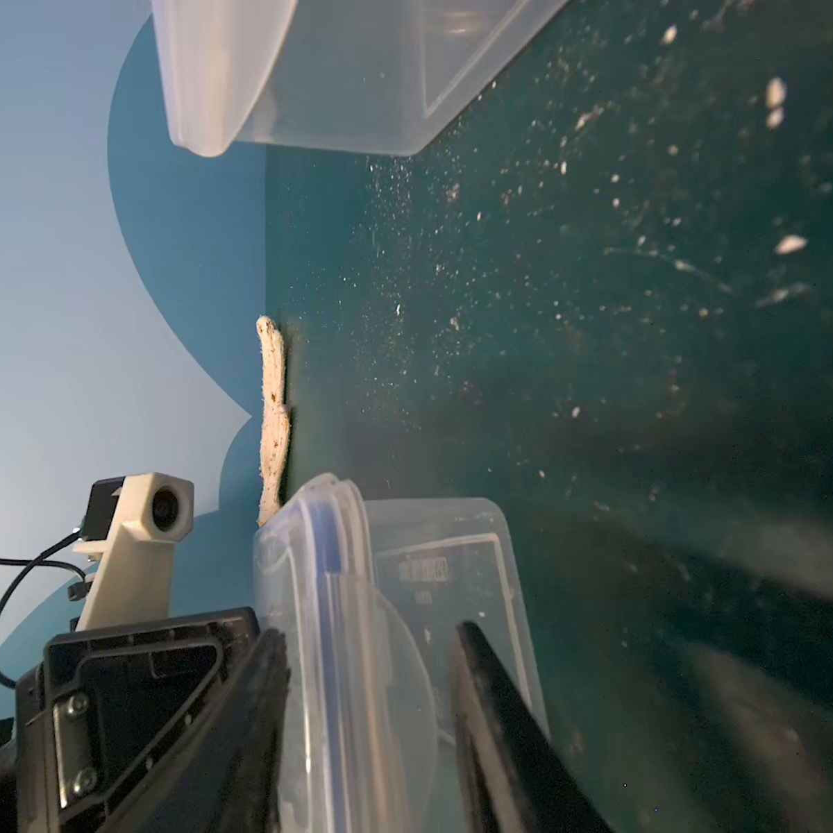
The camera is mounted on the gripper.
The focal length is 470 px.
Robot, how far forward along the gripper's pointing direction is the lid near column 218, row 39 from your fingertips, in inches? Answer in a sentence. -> For the fingertips to be even with the lid near column 218, row 39, the arm must advance 2.1 in.
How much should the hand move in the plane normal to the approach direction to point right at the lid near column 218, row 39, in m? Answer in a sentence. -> Aligning the claw with the lid near column 218, row 39 in the tool frame takes 0.030 m to the left and 0.106 m up.
